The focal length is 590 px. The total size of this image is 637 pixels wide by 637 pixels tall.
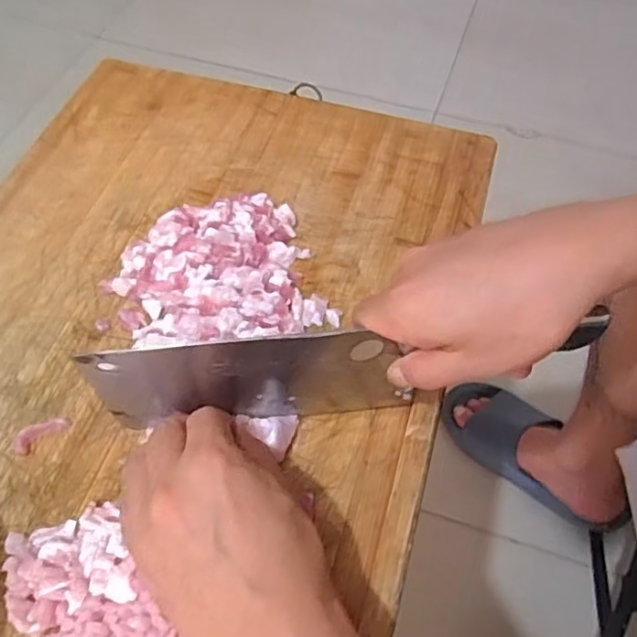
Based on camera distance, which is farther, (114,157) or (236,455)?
(114,157)

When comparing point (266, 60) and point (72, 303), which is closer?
point (72, 303)

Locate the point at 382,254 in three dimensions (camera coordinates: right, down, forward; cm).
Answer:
(5.0, -5.0, 46.0)

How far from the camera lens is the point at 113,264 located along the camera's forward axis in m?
0.462

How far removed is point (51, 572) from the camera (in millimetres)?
329

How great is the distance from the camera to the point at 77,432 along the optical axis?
0.392 m

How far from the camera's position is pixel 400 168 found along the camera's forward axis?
1.663ft

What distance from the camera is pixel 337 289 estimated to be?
444mm

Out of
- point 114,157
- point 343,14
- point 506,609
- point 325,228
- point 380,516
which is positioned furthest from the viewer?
point 343,14

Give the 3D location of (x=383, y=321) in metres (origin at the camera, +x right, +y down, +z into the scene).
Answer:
(0.034, 0.002, 0.303)

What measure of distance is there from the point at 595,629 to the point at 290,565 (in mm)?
633

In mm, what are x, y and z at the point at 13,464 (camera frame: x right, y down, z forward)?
(-189, 90, 382)

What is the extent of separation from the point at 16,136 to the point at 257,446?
3.847 feet

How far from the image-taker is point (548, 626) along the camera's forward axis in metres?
0.737

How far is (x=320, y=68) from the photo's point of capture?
63.27 inches

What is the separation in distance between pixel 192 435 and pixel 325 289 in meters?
0.168

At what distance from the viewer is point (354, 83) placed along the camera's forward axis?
1.637 meters

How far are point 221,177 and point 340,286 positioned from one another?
0.151 m

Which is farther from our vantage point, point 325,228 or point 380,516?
point 325,228

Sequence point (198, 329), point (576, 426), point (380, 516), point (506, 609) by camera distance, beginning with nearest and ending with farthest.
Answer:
1. point (380, 516)
2. point (198, 329)
3. point (576, 426)
4. point (506, 609)

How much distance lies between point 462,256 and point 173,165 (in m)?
0.322

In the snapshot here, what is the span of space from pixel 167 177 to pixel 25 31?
119.8 cm

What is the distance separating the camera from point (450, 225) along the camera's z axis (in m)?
0.475
